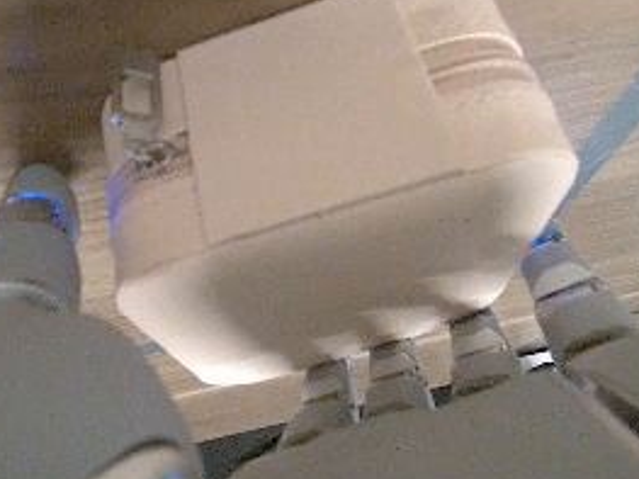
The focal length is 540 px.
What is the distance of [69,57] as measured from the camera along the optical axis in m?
0.106

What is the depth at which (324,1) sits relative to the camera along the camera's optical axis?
116 mm

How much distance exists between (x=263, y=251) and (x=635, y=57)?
0.407 feet

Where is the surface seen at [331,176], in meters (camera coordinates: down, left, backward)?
(-0.011, -0.001, -0.104)

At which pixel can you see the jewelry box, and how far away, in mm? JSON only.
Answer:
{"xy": [329, 164], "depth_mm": 105}

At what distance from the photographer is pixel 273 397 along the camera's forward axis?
0.401 metres

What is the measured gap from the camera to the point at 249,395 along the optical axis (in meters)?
0.379

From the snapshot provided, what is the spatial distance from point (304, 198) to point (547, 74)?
9.2cm

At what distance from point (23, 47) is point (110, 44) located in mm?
17

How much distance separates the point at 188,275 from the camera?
9.9cm

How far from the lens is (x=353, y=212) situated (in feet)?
0.332

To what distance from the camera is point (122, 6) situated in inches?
3.98

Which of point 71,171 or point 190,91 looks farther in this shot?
point 71,171

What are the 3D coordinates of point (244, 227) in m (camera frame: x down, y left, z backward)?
(-0.002, 0.015, -0.100)

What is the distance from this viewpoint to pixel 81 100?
11.6 cm

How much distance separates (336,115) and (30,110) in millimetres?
68
